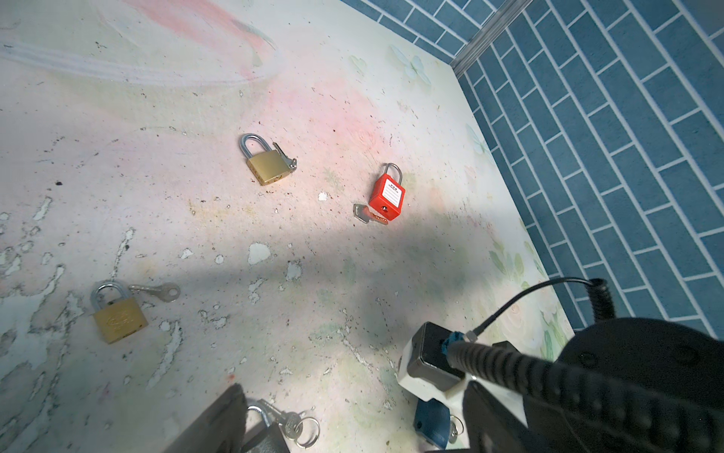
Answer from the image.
viewer distance to the black padlock near 270,431: 0.180m.
pixel 471,345 distance to camera: 0.112m.
camera-nearest of the loose key near 157,291 and pixel 587,56: The loose key near 157,291.
pixel 373,285 camera depth: 0.288m.
est. distance the loose key near 157,291 to the black padlock near 270,431: 0.123m.
